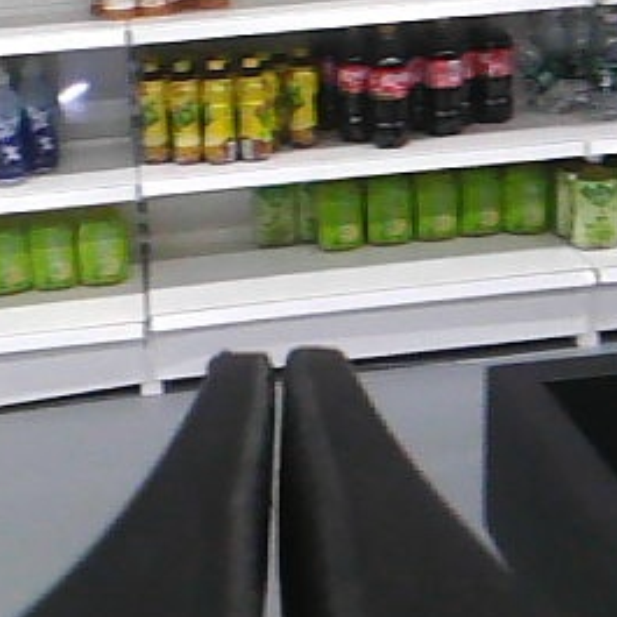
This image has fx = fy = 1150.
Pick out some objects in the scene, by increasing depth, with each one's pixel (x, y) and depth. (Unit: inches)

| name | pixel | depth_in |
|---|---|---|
| green bottle | [52, 245] | 90.6 |
| green bottle | [103, 240] | 91.2 |
| green bottle | [338, 206] | 95.0 |
| green bottle | [389, 201] | 95.2 |
| green bottle | [436, 194] | 95.2 |
| green bottle | [527, 189] | 95.5 |
| green bottle | [480, 206] | 96.1 |

